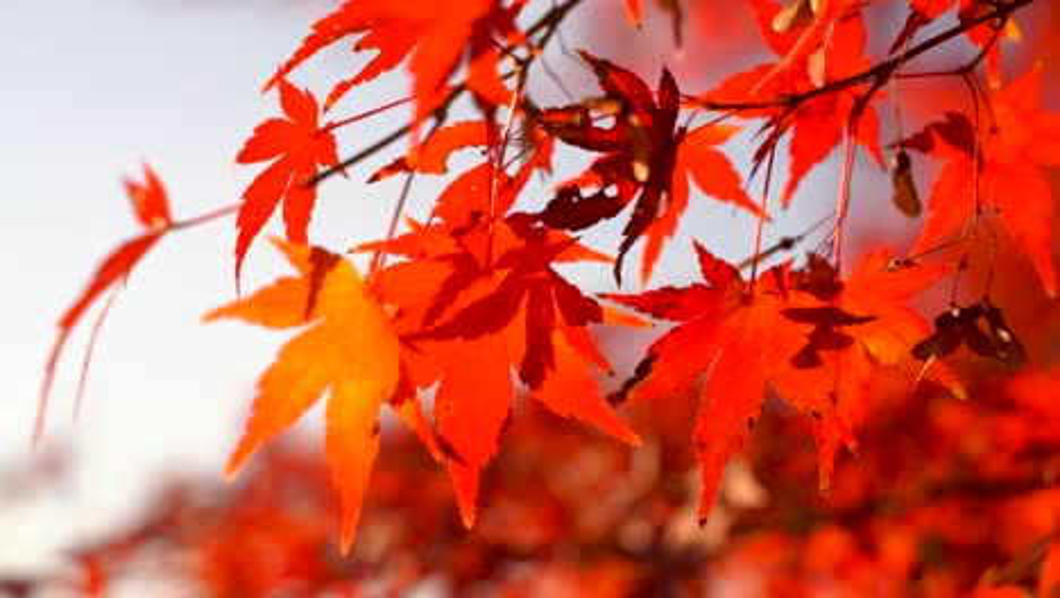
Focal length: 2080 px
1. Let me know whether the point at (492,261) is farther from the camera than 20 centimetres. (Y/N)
Y
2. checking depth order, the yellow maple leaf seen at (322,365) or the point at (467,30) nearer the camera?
The point at (467,30)
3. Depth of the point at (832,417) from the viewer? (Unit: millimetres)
450 millimetres
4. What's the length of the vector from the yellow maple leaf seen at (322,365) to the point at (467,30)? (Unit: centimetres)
9.0 centimetres
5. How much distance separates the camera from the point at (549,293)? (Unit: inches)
17.1 inches
